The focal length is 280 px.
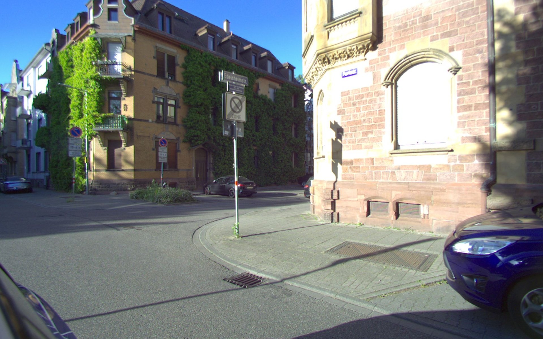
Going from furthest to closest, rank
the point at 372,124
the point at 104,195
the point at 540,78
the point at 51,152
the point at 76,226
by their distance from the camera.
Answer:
1. the point at 51,152
2. the point at 104,195
3. the point at 76,226
4. the point at 372,124
5. the point at 540,78

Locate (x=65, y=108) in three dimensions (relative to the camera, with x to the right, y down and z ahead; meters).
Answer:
(-16.12, -4.64, 22.57)

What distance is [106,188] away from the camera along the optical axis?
19539 mm

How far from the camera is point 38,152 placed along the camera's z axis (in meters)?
31.4

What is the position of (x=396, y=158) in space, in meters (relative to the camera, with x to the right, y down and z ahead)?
(3.09, -0.22, 6.77)

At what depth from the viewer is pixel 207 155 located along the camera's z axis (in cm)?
2453

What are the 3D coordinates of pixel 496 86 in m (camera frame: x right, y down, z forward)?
(4.49, -1.56, 5.53)

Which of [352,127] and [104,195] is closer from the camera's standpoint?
[352,127]

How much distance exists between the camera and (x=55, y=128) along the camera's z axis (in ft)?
79.5

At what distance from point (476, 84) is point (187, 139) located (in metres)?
20.0

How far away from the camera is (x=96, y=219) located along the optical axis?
31.6 ft

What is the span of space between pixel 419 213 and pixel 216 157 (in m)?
20.0

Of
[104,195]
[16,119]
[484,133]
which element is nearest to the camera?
[484,133]

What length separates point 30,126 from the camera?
1351 inches

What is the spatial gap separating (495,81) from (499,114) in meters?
0.64

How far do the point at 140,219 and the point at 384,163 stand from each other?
26.5ft

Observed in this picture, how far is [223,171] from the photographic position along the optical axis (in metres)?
25.1

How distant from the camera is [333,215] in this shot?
768 cm

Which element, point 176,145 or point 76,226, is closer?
point 76,226

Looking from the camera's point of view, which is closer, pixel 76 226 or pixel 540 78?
pixel 540 78

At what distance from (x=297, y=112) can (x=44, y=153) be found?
27.7m

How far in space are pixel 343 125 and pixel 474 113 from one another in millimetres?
2858

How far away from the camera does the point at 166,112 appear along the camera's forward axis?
21.6 meters
